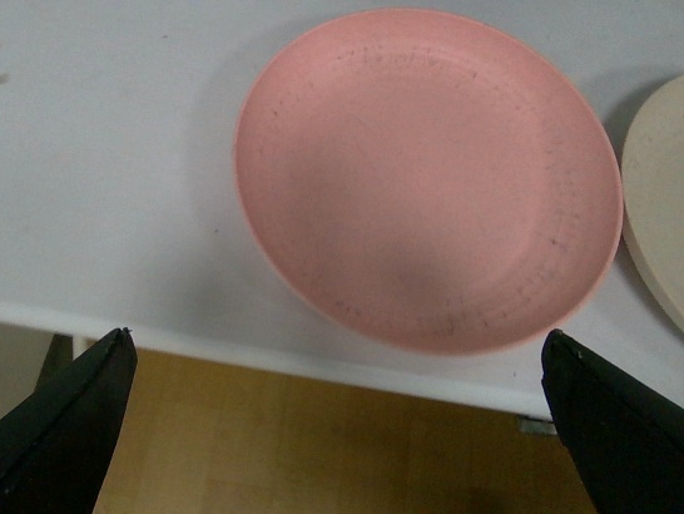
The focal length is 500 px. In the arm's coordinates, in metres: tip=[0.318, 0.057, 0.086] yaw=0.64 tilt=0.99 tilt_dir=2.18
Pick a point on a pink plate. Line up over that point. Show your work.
Pink plate: pixel (429, 176)
Going straight down, the gripper lands at: (255, 460)
Offset right in the picture ≈ 0.091 m
Offset up in the picture ≈ 0.142 m
Picture right, in the arm's axes = (cos(yaw), sin(yaw)) = (cos(0.64), sin(0.64)) = (0.802, 0.597)
Picture up, in the arm's axes = (-sin(yaw), cos(yaw)) = (-0.597, 0.802)
Move = offset right · picture right + offset up · picture up = 0.091 · (0.802, 0.597) + 0.142 · (-0.597, 0.802) = (-0.012, 0.168) m
Target = tip + move = (0.318, 0.057) + (-0.012, 0.168) = (0.306, 0.225) m
Length of the move = √((-0.012)² + 0.168²) = 0.168 m
Lined up before the move (within 0.02 m)? 0.168 ≥ 0.02, so no
